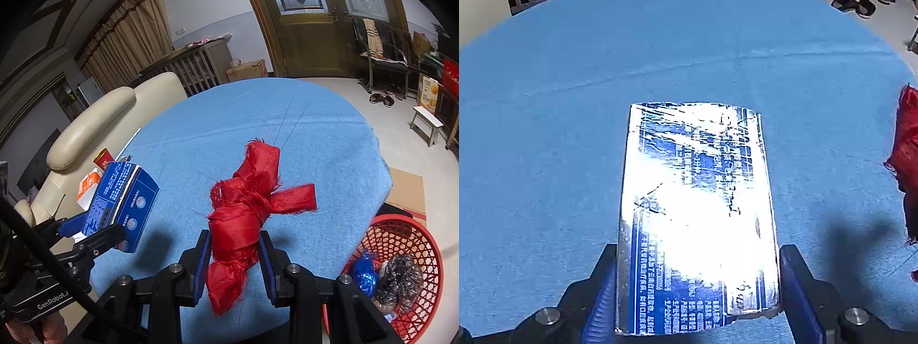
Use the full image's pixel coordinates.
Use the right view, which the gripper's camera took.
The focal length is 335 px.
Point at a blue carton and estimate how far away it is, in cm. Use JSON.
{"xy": [696, 207], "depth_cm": 11.7}
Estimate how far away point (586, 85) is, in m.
0.405
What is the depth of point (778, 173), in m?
0.294
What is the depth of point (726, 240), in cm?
11.3
